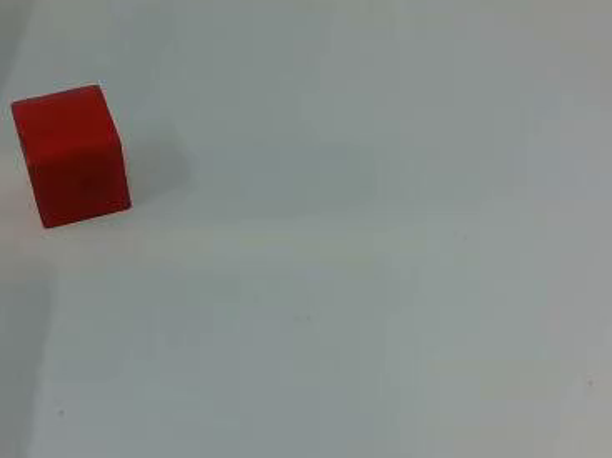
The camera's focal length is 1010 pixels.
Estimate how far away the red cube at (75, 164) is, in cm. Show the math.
Real span ≈ 6.6 cm
Edges: (58, 94), (88, 217)
Apparent span = √((88 - 58)² + (217 - 94)²) = 127 px
Depth = focal length × real span / apparent span = 1010 × 6.6 / 127 = 52.5 cm
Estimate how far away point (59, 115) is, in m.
0.528
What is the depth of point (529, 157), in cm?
56.4
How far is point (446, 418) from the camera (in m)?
0.457
